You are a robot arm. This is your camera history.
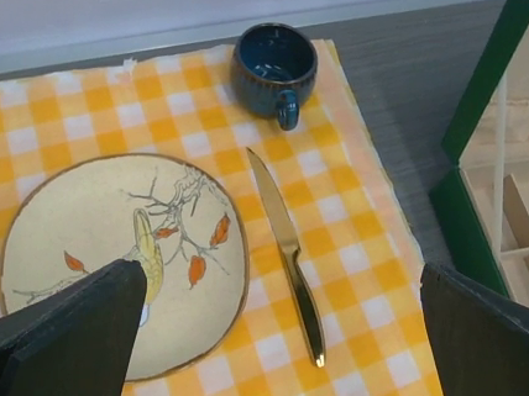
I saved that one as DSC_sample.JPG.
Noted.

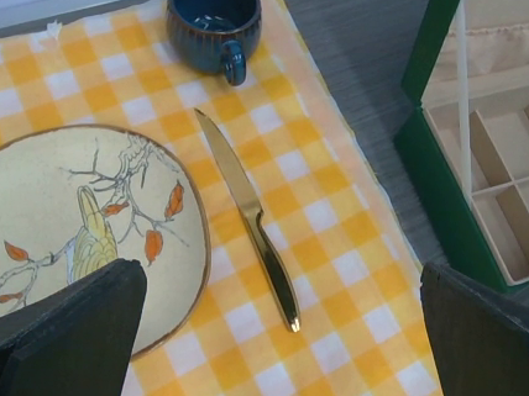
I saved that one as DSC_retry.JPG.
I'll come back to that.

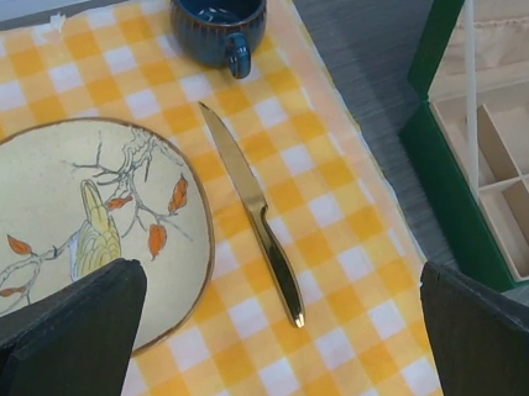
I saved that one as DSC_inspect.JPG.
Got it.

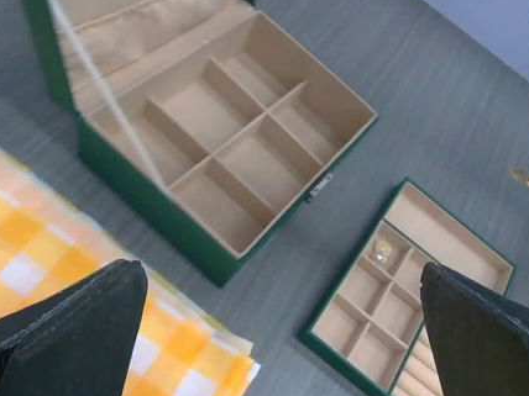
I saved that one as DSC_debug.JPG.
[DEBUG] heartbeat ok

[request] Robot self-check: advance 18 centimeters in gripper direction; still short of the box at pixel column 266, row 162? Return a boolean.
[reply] True
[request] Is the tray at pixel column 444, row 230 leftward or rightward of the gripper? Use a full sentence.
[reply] To bring the tool in line with the tray at pixel column 444, row 230, nudge it right.
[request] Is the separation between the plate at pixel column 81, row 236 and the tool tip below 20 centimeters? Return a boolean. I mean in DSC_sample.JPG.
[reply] False
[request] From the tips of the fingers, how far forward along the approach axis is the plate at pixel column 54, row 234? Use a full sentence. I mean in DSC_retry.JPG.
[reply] The forward offset of the plate at pixel column 54, row 234 from the gripper's fingertips along the gripper's axis is 14.5 centimeters.
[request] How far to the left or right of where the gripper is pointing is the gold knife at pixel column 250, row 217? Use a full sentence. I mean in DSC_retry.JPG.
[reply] With respect to the gripper tips, the lateral displacement of the gold knife at pixel column 250, row 217 is 3.0 centimeters left.
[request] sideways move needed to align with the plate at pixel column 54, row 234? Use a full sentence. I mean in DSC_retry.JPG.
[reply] Laterally, the plate at pixel column 54, row 234 lies away from the gripper tips by 17.7 centimeters left.
